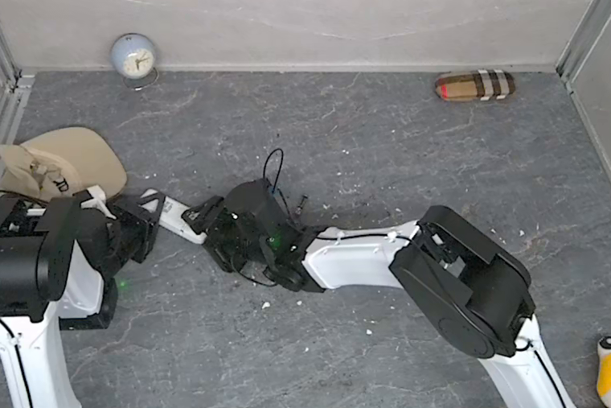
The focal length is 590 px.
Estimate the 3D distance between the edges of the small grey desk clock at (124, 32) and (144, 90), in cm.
12.5
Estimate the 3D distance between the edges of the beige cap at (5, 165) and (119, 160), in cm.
19.5
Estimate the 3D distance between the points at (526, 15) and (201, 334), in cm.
85.9
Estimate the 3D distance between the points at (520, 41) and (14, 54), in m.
1.058
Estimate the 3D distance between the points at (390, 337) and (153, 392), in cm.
35.6
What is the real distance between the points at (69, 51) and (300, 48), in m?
0.481
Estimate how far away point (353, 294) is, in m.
0.922
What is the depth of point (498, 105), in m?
1.182
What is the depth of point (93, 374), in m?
0.846
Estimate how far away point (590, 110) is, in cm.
122.3
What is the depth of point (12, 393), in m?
0.604
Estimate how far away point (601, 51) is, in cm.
119.9
